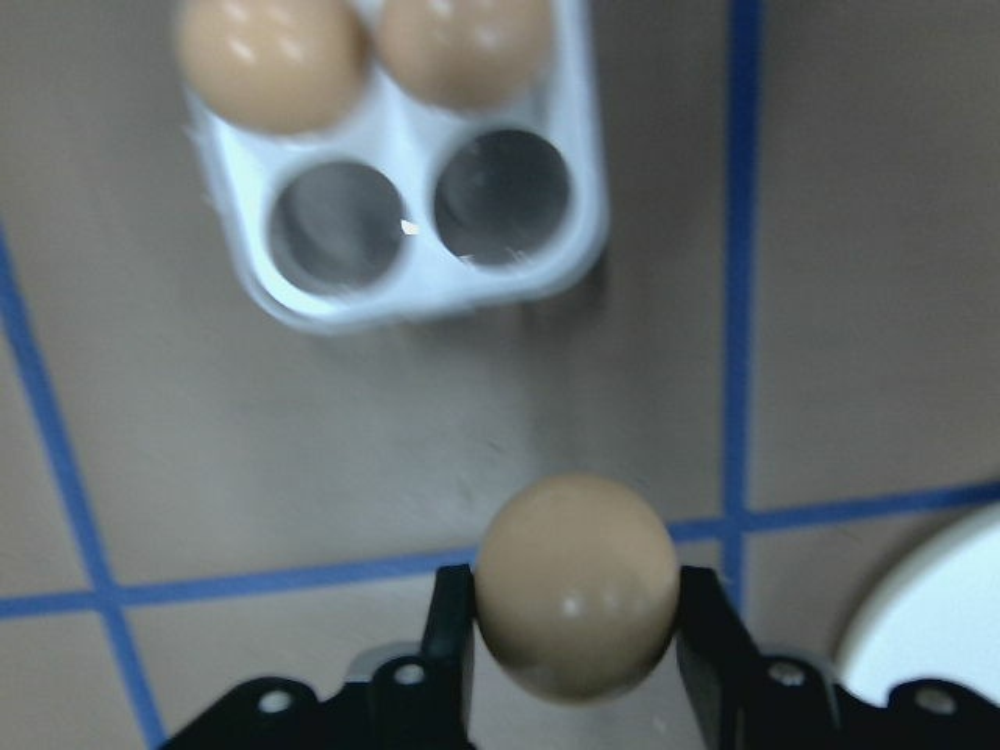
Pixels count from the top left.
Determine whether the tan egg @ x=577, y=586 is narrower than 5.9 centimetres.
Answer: Yes
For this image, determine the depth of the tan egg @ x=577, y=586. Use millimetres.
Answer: That's 130 millimetres.
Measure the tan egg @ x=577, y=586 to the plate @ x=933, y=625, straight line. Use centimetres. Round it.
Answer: Close to 26 centimetres.
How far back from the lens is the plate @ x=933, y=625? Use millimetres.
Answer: About 308 millimetres from the camera.
